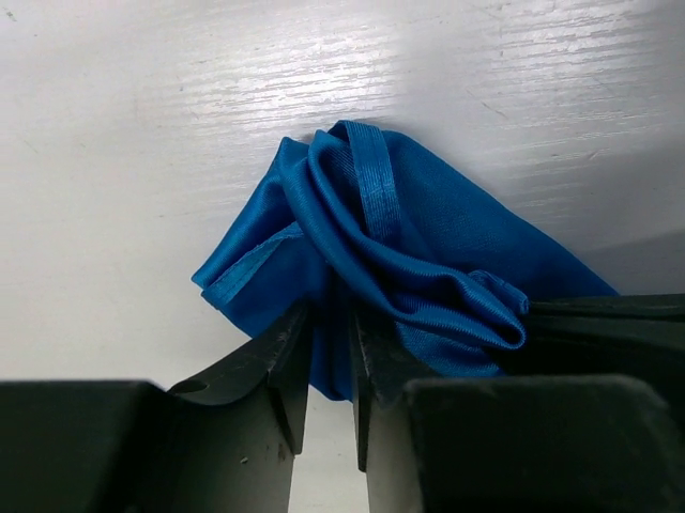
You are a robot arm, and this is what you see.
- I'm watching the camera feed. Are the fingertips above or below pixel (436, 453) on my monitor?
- above
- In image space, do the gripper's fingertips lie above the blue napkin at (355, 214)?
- no
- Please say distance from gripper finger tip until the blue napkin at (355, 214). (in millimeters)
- 48 mm
